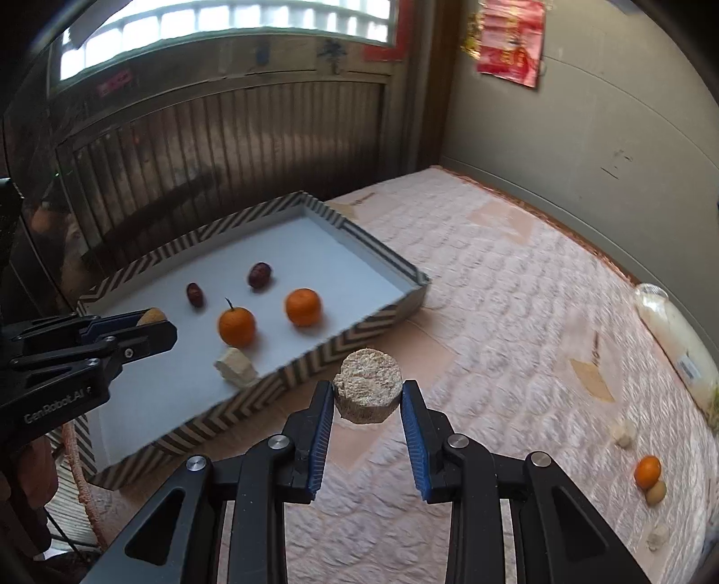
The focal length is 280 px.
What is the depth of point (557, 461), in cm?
16.1
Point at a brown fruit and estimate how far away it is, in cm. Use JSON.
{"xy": [260, 272], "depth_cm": 25.2}
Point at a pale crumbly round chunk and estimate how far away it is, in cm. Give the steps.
Position in the image: (368, 382)
Endpoints: (368, 348), (368, 422)
Size in pixels = 422 - 348 = 74 px
Actual size ≈ 3.3 cm
Distance = focal length × actual size / size in pixels = 280 × 3.3 / 74 = 12.5 cm
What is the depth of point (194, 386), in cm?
18.9
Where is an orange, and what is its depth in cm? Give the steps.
Position in the image: (303, 305)
Endpoints: (303, 288), (303, 326)
Size in pixels = 326 - 288 = 38 px
Actual size ≈ 3.1 cm
Distance = focal length × actual size / size in pixels = 280 × 3.1 / 38 = 22.8 cm
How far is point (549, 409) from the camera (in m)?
0.192
